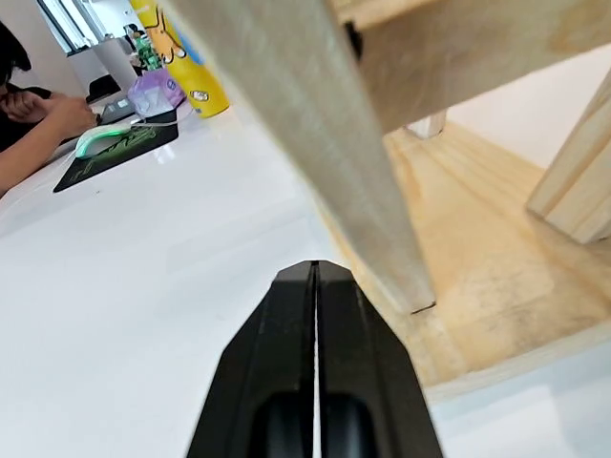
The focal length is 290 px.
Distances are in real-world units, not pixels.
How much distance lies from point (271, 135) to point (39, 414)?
25.0 centimetres

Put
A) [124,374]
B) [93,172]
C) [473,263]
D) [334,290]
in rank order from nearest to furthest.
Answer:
[334,290], [473,263], [124,374], [93,172]

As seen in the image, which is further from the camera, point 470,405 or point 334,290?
point 470,405

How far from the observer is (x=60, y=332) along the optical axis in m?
0.238

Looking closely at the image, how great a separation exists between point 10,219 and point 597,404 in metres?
0.727

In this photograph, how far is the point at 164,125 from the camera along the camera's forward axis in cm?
60.4

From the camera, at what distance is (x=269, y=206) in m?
0.278

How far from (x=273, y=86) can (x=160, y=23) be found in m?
0.574

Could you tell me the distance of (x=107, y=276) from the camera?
0.907 ft

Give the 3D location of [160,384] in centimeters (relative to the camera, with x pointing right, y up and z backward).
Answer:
(-9.1, -8.2, -17.5)

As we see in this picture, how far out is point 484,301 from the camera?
0.437 ft

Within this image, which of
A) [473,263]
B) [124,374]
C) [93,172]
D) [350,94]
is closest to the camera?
[350,94]

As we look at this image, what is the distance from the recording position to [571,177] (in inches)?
5.61

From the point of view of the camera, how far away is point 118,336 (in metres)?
0.215

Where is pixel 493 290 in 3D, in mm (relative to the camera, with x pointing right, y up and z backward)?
(85, -19, -136)

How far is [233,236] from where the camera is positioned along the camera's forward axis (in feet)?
0.857

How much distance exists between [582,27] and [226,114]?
55.9 cm

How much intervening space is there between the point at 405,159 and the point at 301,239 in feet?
0.373

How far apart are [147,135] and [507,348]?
0.685m

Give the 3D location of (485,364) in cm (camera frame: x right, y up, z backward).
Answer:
(7.0, -4.7, -11.8)

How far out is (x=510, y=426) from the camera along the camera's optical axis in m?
0.115

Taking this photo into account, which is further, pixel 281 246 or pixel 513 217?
pixel 281 246

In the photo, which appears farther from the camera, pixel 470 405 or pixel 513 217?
pixel 513 217
